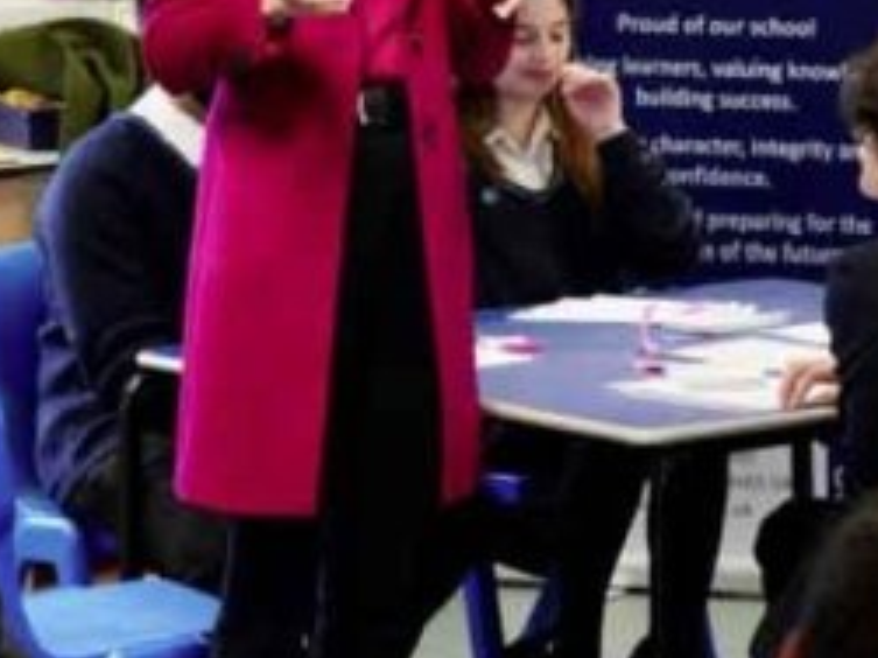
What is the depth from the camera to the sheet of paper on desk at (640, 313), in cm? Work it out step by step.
Opposite edges: (510, 312), (782, 322)
Real span parallel to the image plane: about 41.5 cm
Span in pixels = sqrt((782 - 510)^2 + (322 - 312)^2) = 272 px
Focal length: about 4000 px
Depth = focal length * real span / span in pixels = 4000 * 41.5 / 272 = 610.3 cm
